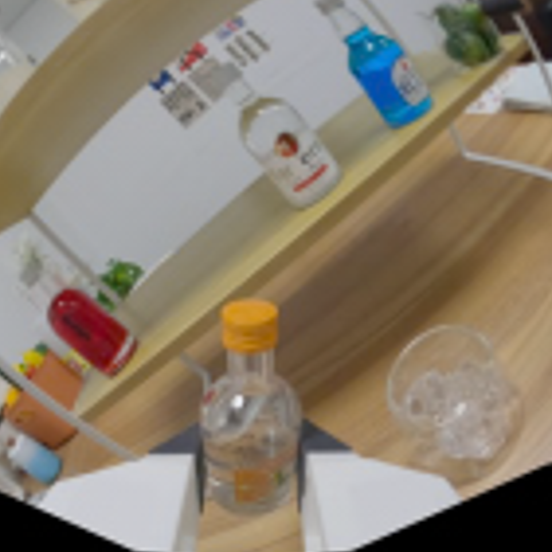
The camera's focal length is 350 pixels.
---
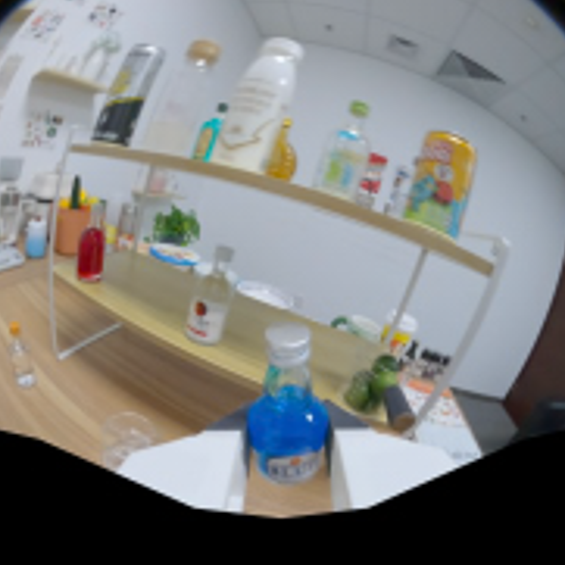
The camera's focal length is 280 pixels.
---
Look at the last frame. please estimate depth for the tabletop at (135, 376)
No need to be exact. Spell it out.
Thirty-eight centimetres.
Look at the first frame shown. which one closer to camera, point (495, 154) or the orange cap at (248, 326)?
The orange cap at (248, 326).
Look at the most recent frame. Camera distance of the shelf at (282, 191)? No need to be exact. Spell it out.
Nineteen centimetres.
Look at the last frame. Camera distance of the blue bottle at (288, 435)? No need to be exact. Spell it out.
Ten centimetres.
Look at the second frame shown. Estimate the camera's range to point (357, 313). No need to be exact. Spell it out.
Two hundred nine centimetres.
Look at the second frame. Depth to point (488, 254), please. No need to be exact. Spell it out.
One hundred seventy-seven centimetres.
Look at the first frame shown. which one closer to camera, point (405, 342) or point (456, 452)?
Point (456, 452).
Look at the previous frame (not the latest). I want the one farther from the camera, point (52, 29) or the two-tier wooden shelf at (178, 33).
Point (52, 29).
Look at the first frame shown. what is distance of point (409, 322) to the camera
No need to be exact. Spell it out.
Thirty centimetres.
